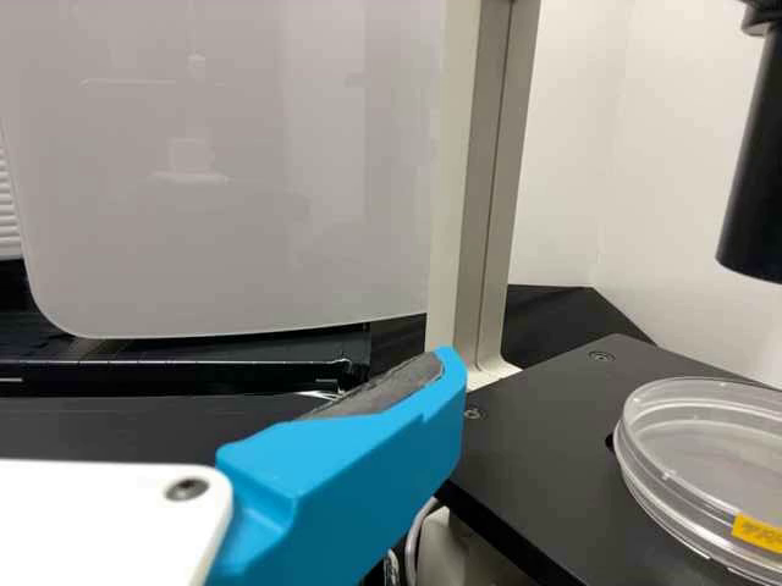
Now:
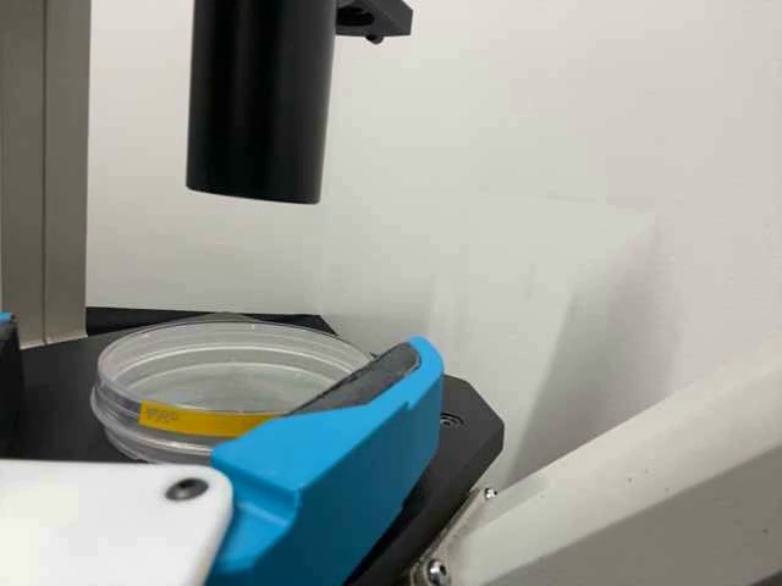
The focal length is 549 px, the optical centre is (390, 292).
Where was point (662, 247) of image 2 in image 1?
out of view
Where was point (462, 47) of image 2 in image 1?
out of view
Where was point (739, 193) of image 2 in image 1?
out of view
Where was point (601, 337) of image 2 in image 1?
out of view
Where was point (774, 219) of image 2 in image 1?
out of view
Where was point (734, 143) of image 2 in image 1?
out of view
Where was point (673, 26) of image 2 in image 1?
out of view
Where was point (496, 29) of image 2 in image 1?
out of view
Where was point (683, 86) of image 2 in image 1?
out of view
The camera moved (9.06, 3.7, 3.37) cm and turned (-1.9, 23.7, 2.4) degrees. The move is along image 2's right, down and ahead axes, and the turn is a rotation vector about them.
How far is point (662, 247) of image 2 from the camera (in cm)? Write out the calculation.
Same point in image 1: out of view, so can't triangulate
Estimated depth ~ 33.5 cm
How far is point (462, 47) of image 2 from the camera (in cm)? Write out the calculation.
Same point in image 1: out of view, so can't triangulate
Estimated depth ~ 50.4 cm
